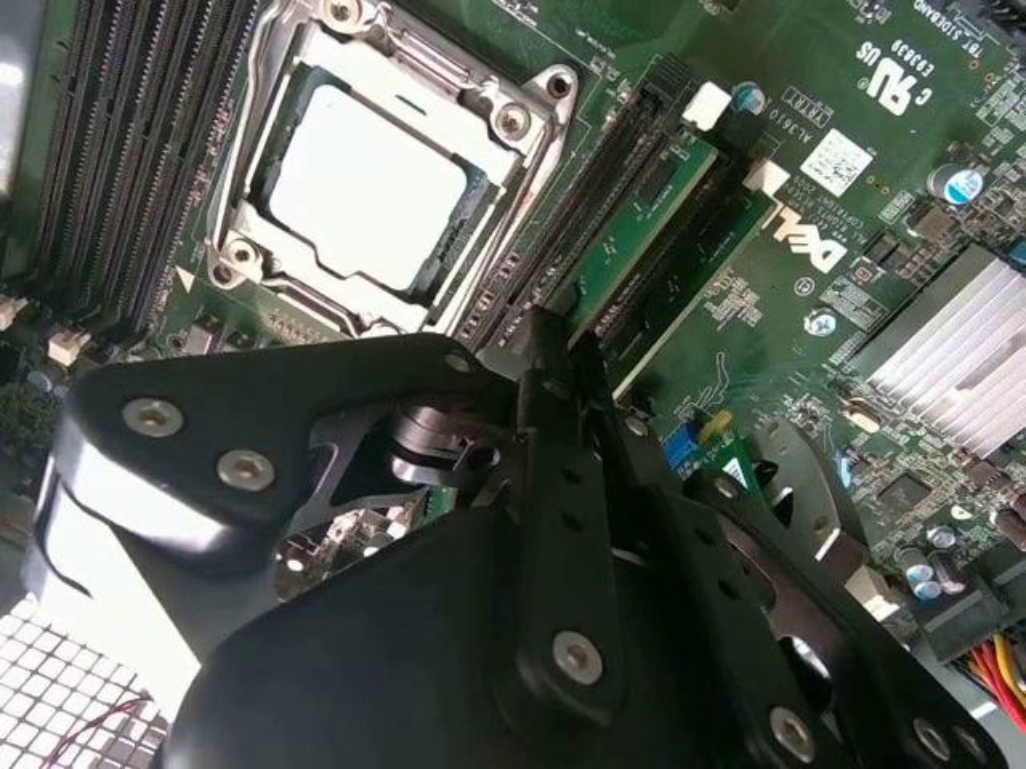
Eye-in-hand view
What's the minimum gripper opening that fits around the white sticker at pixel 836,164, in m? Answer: 0.012 meters
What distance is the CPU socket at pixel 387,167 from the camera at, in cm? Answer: 16.0 centimeters
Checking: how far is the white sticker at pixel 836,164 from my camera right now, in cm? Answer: 15.4 centimeters
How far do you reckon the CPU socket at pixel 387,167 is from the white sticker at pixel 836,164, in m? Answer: 0.111 meters
